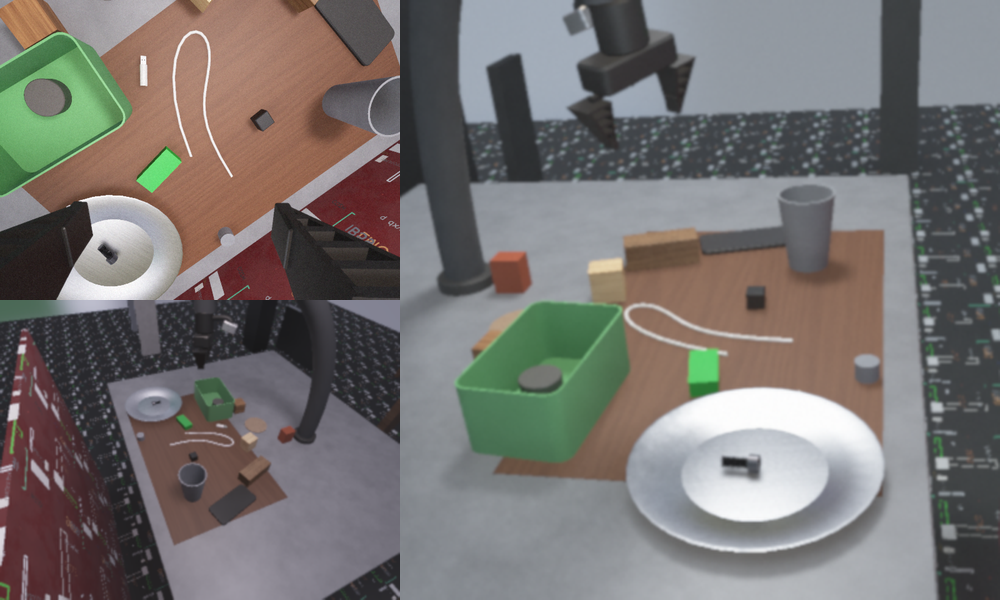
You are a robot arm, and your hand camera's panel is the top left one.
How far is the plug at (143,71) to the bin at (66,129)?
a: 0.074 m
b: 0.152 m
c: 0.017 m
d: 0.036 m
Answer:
b
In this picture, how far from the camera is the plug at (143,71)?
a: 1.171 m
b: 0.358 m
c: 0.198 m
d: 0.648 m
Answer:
b
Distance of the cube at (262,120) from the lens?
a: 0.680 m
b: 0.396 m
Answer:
b
